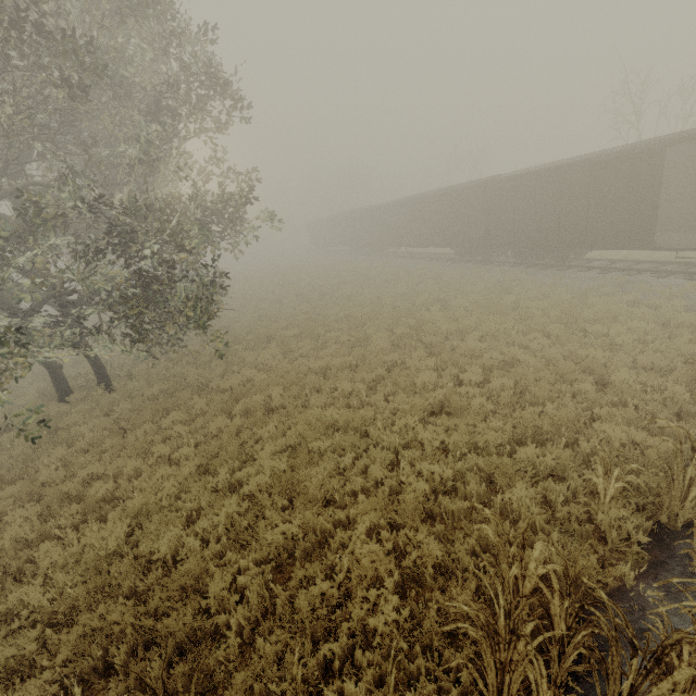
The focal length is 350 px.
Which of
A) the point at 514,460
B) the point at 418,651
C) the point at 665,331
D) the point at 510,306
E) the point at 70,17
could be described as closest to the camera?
the point at 418,651

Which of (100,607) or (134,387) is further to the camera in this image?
(134,387)

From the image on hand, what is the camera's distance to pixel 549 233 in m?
16.8

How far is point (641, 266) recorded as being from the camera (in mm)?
15430

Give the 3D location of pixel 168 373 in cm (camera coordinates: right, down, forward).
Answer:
(-691, 98, 1335)

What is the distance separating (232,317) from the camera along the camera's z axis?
21.4m

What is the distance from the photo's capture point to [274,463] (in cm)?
690

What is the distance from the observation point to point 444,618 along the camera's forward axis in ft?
13.9

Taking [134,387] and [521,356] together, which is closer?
[521,356]

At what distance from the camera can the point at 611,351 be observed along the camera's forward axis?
9562 millimetres

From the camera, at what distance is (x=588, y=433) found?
264 inches

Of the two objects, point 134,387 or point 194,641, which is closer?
point 194,641

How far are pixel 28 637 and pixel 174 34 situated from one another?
1331cm

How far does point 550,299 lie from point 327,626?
46.9 feet

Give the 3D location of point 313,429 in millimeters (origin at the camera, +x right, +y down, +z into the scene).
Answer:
(-831, 1964, 8438)

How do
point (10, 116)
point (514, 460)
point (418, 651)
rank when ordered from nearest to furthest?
point (418, 651)
point (514, 460)
point (10, 116)

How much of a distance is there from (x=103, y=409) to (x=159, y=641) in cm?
940

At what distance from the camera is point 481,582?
14.3 ft

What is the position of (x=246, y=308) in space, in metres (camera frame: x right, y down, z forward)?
(-6.51, -2.54, 22.27)

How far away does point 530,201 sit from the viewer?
56.8 ft

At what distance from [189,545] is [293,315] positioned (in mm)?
14162

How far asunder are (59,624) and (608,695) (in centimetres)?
684

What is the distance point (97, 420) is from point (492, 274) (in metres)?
19.4
